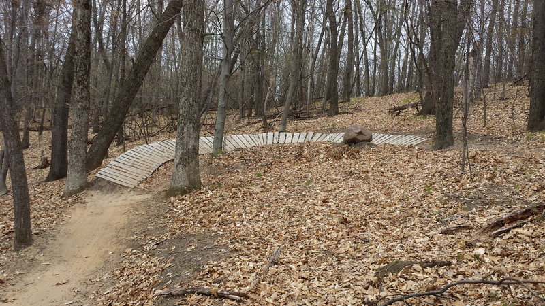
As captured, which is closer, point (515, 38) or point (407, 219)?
point (407, 219)

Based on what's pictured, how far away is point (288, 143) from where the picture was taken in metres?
12.3

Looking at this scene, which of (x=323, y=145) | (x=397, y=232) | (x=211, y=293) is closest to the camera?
(x=211, y=293)

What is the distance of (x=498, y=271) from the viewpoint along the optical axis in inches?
140

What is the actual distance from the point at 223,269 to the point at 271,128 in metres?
10.8

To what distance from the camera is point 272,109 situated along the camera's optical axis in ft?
69.7

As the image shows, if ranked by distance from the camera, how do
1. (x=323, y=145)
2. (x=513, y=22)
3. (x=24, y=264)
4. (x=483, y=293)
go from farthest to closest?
1. (x=513, y=22)
2. (x=323, y=145)
3. (x=24, y=264)
4. (x=483, y=293)

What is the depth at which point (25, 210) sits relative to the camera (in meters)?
6.41

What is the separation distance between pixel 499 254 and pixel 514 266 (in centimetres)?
32

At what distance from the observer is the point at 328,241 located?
5.21 metres

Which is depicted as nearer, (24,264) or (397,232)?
(397,232)

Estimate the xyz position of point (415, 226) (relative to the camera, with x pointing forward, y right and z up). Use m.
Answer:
(5.19, 1.99, -1.02)

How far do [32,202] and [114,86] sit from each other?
9.51 metres

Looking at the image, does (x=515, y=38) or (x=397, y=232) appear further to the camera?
(x=515, y=38)

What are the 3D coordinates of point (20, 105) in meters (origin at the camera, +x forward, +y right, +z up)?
(11.22, -7.61, 1.45)

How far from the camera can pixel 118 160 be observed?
998 centimetres

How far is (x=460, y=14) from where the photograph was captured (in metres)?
7.66

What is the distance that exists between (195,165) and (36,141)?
16.0m

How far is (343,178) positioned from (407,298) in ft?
15.5

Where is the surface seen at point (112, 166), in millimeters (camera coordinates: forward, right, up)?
(9555, -4120, -359)

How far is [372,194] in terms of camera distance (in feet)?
22.4

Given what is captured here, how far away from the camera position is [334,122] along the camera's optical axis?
15562 mm

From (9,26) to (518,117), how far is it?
707 inches
